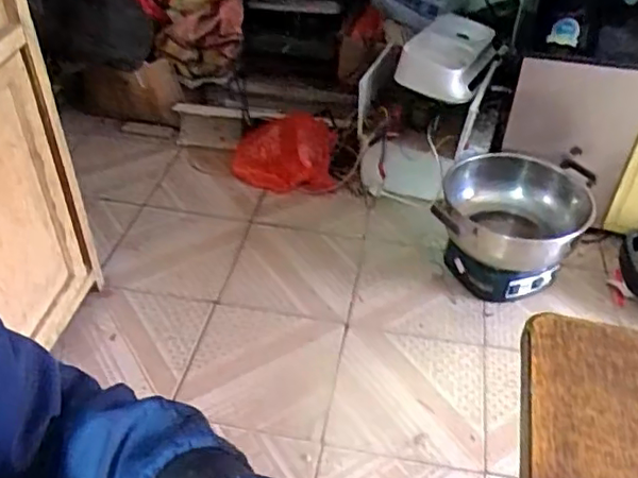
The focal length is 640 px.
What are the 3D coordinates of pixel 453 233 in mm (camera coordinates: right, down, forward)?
(302, -13, 1436)

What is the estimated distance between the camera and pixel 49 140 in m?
1.207

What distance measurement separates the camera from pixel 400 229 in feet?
5.641

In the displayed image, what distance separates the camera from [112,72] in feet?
6.738

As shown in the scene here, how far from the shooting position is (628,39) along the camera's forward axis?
1.739 metres

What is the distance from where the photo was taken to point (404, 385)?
1.292 m

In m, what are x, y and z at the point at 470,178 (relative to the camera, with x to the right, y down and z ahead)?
(0.378, -0.150, 1.595)

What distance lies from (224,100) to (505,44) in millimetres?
853

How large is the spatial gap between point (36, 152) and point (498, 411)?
1005mm

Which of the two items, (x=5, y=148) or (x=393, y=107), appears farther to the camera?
(x=393, y=107)

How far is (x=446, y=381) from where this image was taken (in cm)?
131.1

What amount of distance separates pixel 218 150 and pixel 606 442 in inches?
70.01

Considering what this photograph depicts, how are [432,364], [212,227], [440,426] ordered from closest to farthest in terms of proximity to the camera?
1. [440,426]
2. [432,364]
3. [212,227]

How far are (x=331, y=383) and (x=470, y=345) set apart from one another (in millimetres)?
329

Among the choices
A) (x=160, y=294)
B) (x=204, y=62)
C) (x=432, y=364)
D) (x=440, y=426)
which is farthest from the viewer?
(x=204, y=62)

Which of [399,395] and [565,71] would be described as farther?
[565,71]

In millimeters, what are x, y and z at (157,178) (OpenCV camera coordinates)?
(-484, -180, 1917)

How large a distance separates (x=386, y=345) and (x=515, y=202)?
49.6cm

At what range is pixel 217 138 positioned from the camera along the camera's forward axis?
6.547 feet

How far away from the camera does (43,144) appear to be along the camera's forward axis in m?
1.178

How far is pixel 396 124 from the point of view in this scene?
1.668 meters

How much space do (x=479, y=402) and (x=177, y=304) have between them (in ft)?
2.302

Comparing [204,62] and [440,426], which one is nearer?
[440,426]
